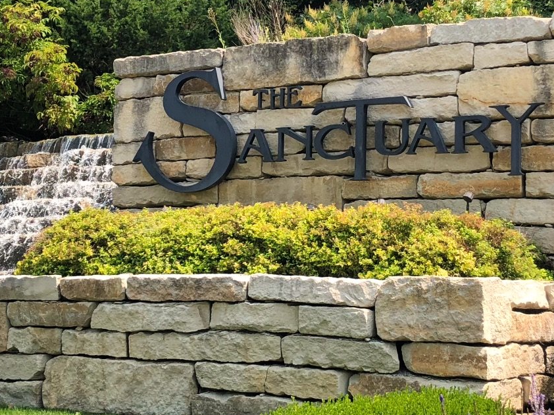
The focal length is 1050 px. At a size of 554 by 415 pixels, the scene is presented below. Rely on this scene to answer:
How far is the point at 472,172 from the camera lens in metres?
8.07

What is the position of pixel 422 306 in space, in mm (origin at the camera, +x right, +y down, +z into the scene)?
(841, 573, 6006)

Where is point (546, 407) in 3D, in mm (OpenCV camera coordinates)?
(1740, 1291, 6692)

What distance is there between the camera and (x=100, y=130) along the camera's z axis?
55.5 feet

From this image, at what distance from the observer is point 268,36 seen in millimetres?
13504

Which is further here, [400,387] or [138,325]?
[138,325]

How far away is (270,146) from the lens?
9.23m

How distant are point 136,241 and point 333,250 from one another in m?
1.65

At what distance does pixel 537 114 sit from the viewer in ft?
25.6

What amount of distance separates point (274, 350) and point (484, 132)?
103 inches

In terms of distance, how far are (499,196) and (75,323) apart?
327cm

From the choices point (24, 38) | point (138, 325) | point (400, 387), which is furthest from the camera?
point (24, 38)

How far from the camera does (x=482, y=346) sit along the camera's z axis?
5821 millimetres

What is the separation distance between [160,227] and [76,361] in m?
1.17

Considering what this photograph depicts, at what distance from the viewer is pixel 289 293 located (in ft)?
21.5

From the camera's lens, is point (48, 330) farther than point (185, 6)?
No

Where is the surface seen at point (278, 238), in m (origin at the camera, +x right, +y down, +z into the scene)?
(0.01, 0.21, 7.20)

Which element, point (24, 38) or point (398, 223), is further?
point (24, 38)

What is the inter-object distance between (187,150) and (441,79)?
8.80ft

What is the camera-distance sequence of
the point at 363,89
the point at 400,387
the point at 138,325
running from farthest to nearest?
the point at 363,89
the point at 138,325
the point at 400,387

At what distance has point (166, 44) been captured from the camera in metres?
18.0

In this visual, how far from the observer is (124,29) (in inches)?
699

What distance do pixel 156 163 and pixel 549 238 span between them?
3965 millimetres
